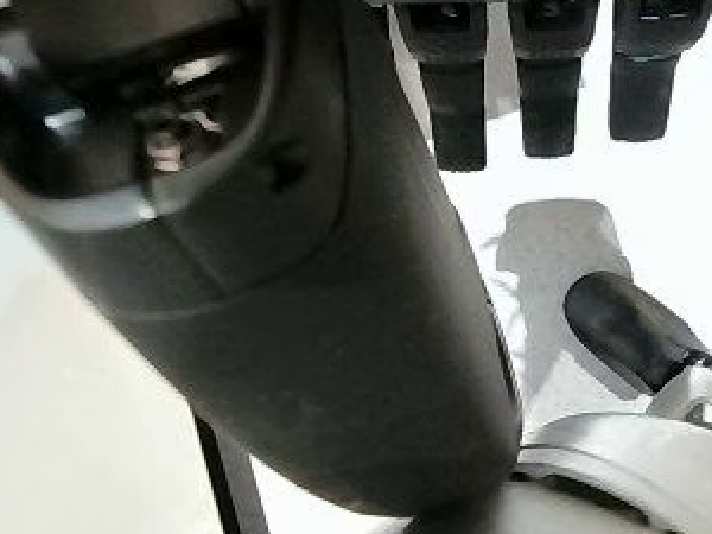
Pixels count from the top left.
Of the spot at (639, 62) and the spot at (452, 468), the one nearer the lens is the spot at (452, 468).
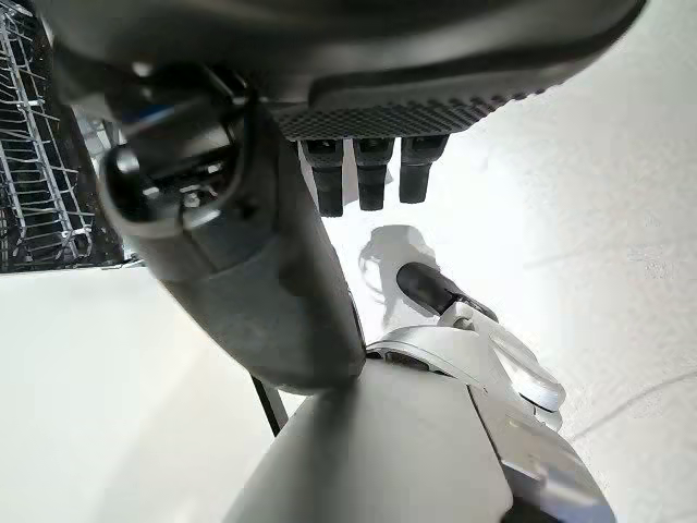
Of the spot at (497, 471) and the spot at (615, 142), the one nearer the lens is the spot at (497, 471).
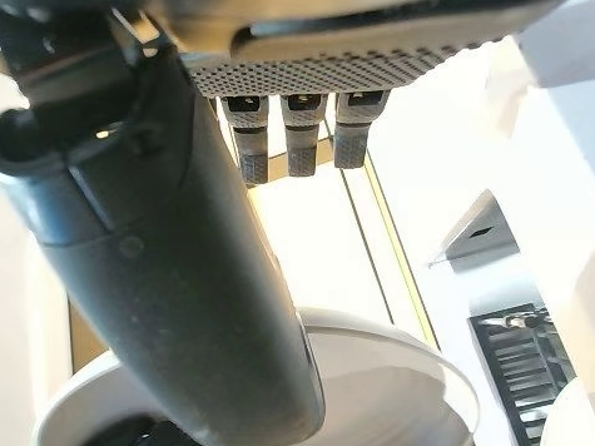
Of the spot at (181, 338) and the spot at (97, 365), the one nearer the lens is the spot at (181, 338).
